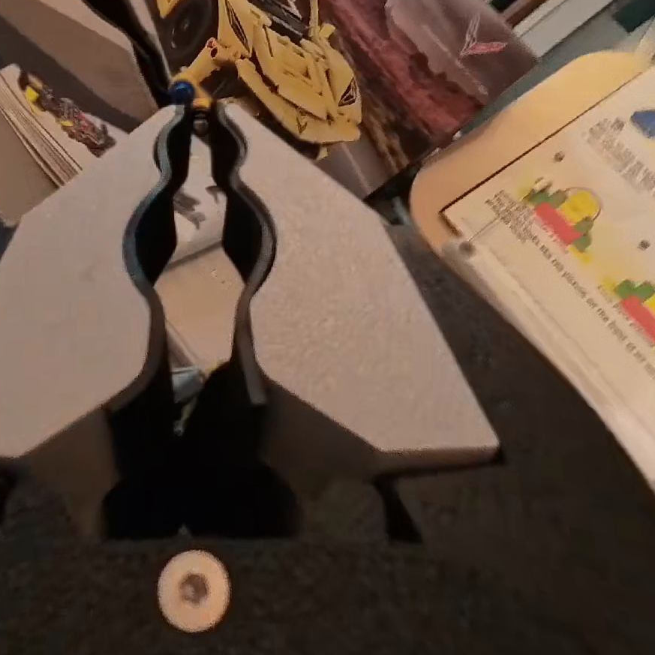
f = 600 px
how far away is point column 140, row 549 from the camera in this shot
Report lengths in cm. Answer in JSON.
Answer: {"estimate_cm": 5.6}
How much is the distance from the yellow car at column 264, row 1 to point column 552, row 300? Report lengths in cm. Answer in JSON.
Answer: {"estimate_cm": 32.7}
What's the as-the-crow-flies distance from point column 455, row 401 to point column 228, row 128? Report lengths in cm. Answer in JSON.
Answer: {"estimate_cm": 6.8}
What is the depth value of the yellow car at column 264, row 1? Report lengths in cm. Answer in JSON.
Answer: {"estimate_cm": 46.5}
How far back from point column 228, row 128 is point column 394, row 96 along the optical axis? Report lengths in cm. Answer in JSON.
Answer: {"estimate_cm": 35.7}
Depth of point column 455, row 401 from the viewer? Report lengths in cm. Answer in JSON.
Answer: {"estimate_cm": 7.8}
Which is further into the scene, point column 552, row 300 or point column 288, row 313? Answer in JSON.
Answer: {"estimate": "point column 552, row 300"}
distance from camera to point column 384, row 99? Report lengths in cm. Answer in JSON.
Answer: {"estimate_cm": 47.4}
